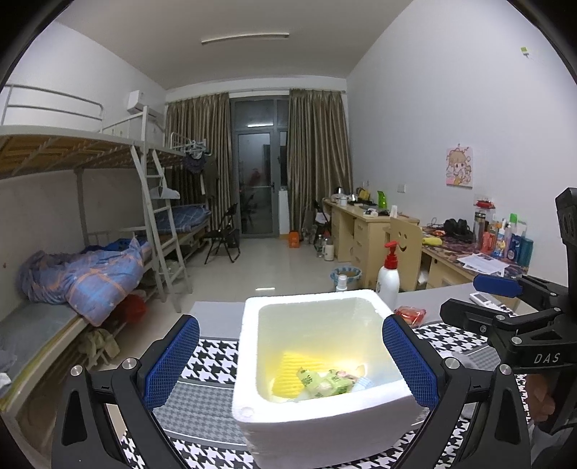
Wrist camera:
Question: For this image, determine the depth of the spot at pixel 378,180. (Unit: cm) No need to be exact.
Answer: About 268 centimeters

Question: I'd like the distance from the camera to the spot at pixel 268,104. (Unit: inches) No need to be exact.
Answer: About 134 inches

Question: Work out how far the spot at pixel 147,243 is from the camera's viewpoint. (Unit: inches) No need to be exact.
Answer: About 65 inches

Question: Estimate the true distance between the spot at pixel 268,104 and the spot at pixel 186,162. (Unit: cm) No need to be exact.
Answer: About 201 centimeters

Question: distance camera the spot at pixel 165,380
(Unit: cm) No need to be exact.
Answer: About 7 centimeters

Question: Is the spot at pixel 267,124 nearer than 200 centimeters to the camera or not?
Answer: No

